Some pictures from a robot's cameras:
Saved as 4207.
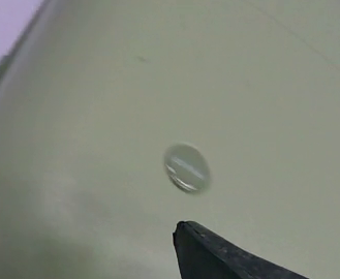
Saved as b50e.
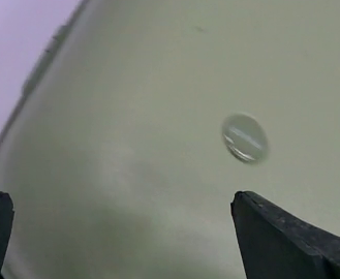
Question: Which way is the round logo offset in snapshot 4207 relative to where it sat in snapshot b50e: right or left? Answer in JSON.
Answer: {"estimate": "left"}

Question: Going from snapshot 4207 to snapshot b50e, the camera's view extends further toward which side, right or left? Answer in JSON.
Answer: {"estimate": "left"}

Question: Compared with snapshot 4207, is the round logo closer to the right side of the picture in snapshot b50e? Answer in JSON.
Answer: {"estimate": "yes"}

